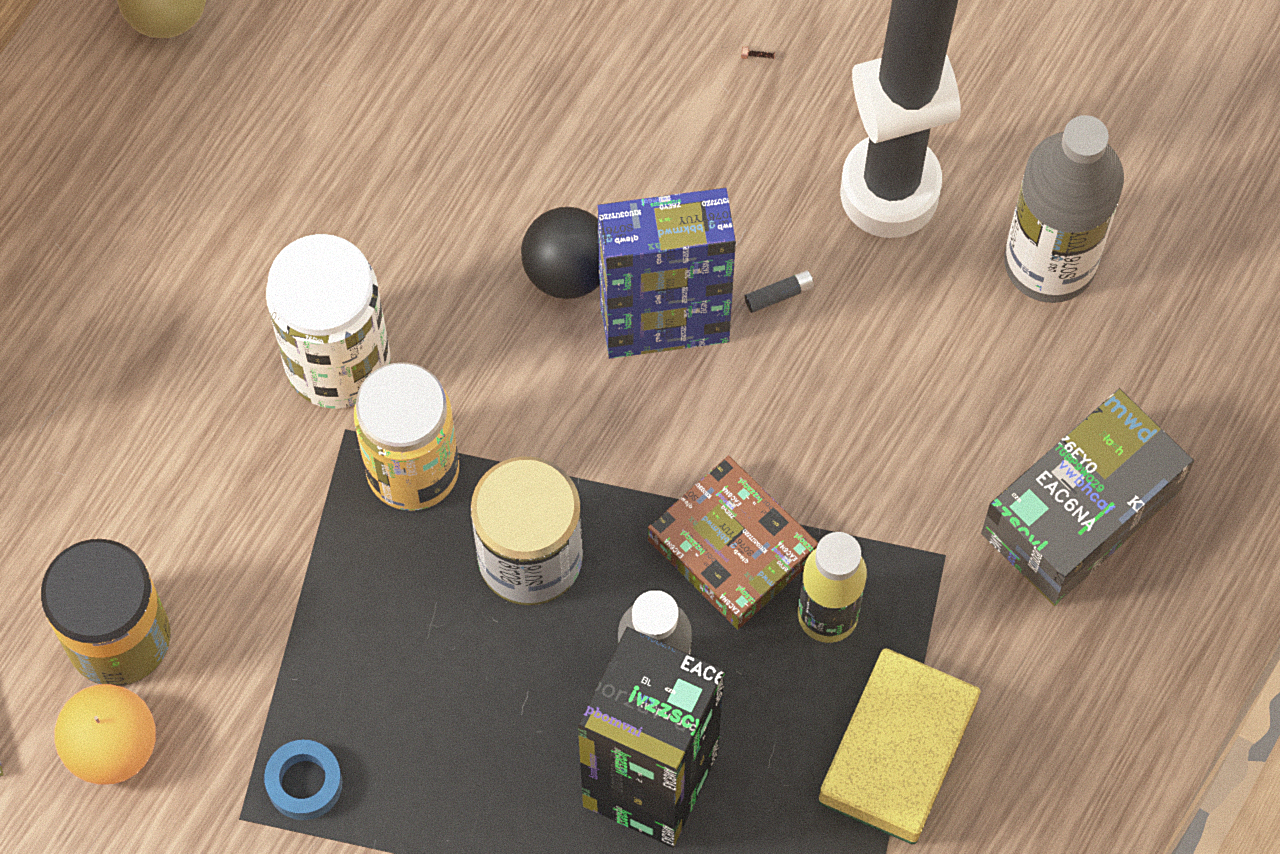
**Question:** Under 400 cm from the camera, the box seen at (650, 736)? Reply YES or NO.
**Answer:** YES

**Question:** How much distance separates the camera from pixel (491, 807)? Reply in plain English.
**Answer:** 232 cm, roughly.

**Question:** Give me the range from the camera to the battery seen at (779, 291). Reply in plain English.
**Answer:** Roughly 244 cm.

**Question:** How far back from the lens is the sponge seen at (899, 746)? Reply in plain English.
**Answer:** 230 cm from the camera.

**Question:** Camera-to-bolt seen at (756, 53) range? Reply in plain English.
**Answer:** Approximately 252 cm.

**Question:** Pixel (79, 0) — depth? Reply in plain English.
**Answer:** 254 cm.

